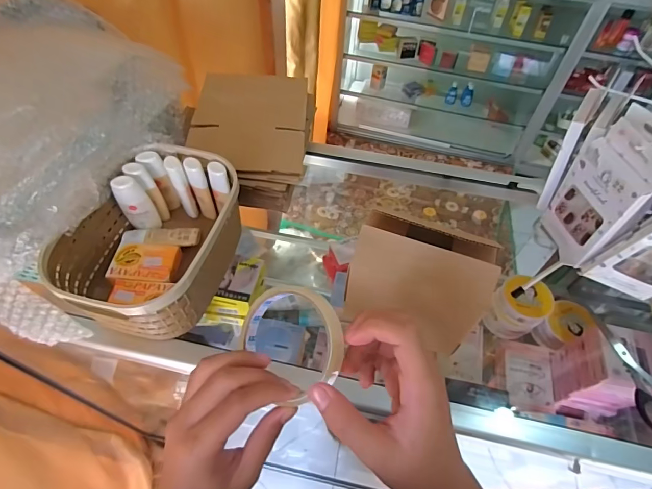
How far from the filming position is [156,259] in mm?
477

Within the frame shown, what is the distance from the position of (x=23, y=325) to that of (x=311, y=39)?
116.4cm

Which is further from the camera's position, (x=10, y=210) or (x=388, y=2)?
(x=388, y=2)

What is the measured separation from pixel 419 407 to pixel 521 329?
48.2cm

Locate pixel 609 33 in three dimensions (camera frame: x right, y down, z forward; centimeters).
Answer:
(110.3, -81.7, 152.8)

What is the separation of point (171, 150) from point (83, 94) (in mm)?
129

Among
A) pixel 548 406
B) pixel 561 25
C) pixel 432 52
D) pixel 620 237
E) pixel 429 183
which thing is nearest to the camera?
pixel 620 237

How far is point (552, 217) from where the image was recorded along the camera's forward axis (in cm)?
43.9

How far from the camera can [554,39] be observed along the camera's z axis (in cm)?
154.1

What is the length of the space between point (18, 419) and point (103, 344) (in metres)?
0.364

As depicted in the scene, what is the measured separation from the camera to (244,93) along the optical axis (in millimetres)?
576

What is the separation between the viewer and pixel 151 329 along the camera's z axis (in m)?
0.425

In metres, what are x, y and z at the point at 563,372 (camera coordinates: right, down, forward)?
(0.351, 0.188, 0.580)

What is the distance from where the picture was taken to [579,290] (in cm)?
71.5

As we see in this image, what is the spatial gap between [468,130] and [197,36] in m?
1.624

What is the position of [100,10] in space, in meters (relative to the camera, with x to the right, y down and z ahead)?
(-0.361, -0.374, 0.631)

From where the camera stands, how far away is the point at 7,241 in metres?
0.380

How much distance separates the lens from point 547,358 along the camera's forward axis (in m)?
0.620

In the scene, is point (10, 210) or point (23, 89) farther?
point (23, 89)

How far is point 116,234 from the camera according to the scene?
50.2 cm

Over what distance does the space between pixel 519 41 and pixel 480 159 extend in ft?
1.745

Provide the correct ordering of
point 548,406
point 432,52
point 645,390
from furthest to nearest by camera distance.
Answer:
point 432,52, point 548,406, point 645,390

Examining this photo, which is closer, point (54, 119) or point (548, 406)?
point (54, 119)
